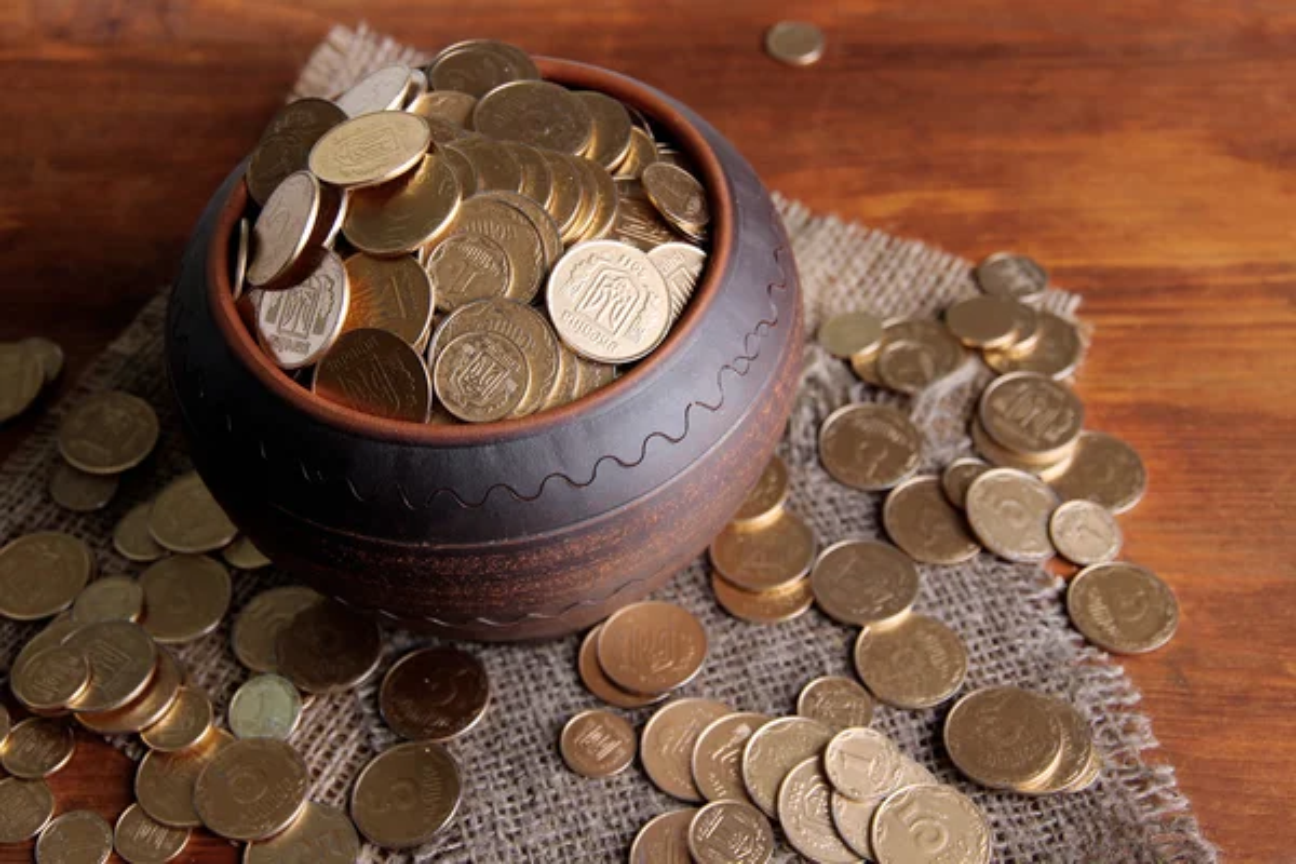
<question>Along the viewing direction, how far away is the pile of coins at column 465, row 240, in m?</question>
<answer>0.401 m</answer>
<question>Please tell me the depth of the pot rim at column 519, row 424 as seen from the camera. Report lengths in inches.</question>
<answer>15.2 in</answer>
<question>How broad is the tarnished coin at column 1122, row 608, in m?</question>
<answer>0.025 m</answer>
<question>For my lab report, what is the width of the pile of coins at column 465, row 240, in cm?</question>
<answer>8.6 cm</answer>
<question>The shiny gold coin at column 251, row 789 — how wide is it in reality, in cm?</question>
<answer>2.3 cm</answer>
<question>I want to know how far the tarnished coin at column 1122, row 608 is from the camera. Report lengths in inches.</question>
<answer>18.3 in</answer>
